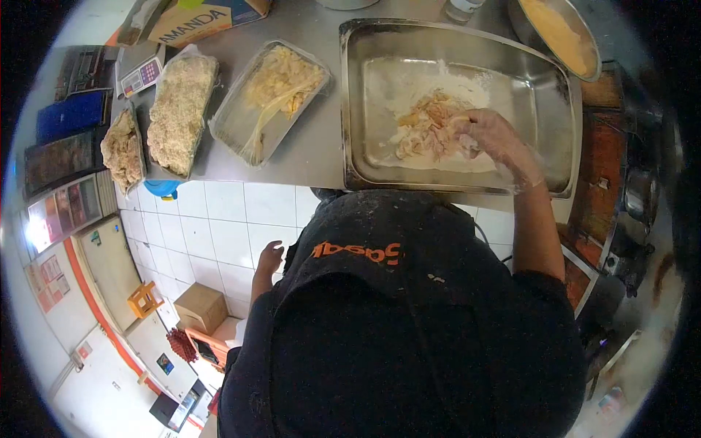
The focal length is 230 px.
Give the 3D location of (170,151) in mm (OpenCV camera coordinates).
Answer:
(-554, -227, 512)

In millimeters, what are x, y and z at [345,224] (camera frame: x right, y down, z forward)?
(-4, 0, 308)

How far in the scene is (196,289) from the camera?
1.653 m

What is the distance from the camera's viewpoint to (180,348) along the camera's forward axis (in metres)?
1.592

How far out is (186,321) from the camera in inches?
63.58

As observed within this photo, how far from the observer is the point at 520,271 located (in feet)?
0.838

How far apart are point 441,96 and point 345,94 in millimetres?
218

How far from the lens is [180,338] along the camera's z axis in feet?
5.367

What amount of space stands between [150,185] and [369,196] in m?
1.165

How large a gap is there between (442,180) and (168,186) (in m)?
1.093

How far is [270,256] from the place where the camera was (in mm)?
638

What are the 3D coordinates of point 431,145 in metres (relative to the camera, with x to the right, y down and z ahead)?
(0.182, -0.172, 0.446)

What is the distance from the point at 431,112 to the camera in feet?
1.361

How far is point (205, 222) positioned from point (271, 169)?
1.489 meters

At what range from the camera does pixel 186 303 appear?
156.2cm

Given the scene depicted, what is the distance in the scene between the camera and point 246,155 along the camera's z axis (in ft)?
1.618

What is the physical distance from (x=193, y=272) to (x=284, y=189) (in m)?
1.500
